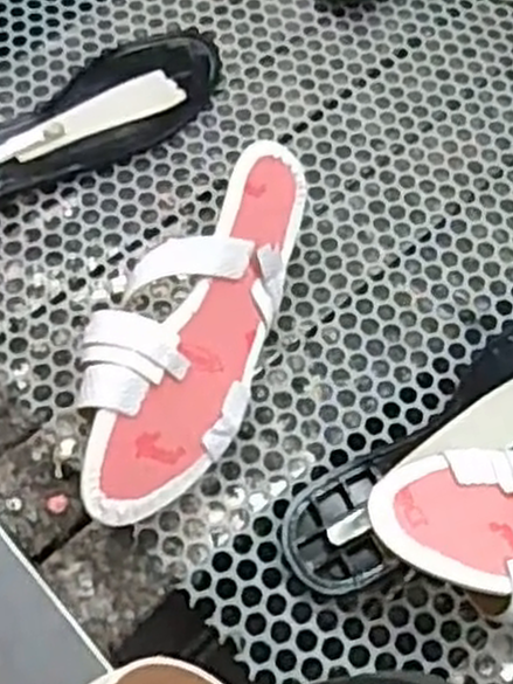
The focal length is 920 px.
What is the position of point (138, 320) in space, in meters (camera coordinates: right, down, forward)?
(-0.064, -0.012, 0.512)

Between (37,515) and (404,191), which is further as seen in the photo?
(404,191)

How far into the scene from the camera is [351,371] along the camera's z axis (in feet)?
1.93

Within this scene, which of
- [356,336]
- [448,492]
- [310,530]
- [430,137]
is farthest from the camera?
[430,137]

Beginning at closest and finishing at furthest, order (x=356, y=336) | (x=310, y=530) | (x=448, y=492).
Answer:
(x=448, y=492) → (x=310, y=530) → (x=356, y=336)

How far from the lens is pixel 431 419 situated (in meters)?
0.57

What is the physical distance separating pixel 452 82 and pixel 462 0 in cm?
8.3

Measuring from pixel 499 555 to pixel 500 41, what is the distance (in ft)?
1.40

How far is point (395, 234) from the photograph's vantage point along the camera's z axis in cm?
62.8

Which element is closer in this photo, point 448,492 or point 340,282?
point 448,492

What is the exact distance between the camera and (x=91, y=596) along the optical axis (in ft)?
1.73

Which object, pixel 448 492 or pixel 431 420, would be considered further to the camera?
pixel 431 420

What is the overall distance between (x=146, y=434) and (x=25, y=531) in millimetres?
95

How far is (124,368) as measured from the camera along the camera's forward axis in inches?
19.60

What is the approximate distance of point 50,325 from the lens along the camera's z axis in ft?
1.98

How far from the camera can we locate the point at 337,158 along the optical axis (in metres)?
0.66

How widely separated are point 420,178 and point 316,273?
10.8 centimetres

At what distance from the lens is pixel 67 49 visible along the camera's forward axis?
2.335ft

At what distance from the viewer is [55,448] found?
0.57 m

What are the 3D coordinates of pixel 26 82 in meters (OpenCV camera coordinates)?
(-0.173, -0.196, 0.698)

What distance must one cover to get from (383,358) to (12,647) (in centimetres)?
27.0

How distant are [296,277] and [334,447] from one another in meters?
0.12

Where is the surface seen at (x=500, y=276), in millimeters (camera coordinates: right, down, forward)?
(165, -44, 612)
